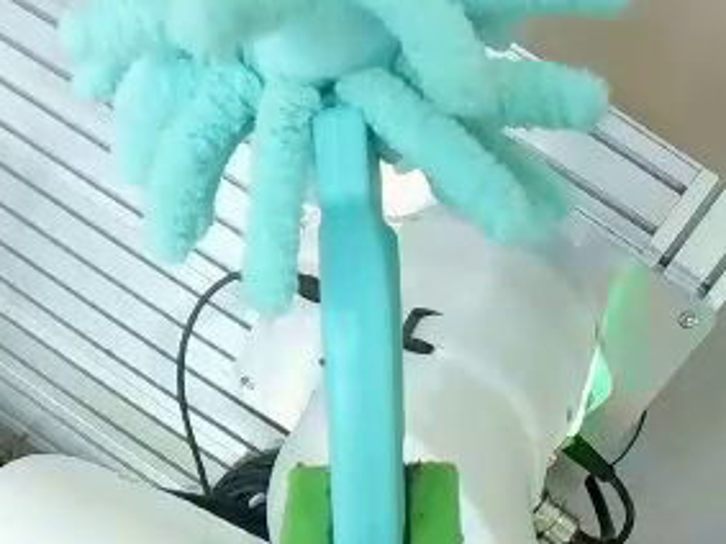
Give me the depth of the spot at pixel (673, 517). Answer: ~59.1 in
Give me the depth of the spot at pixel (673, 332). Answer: ~20.9 in
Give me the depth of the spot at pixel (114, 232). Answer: ~24.8 in
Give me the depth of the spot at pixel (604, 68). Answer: ~13.4 in
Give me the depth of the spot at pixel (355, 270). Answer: ~4.4 in
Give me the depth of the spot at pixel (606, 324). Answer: ~21.0 in
